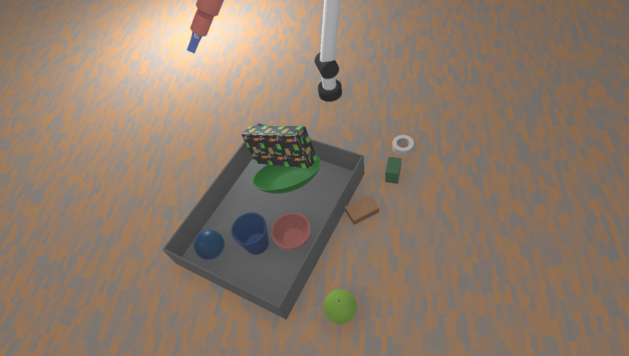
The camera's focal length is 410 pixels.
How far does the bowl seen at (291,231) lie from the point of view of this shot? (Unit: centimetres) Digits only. 96.1
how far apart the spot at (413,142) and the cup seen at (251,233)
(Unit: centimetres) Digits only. 46.4
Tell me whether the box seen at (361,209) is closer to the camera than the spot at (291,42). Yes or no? Yes
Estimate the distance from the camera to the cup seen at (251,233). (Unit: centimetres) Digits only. 96.3
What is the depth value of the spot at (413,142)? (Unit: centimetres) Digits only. 105.1
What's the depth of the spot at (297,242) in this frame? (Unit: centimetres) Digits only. 94.3
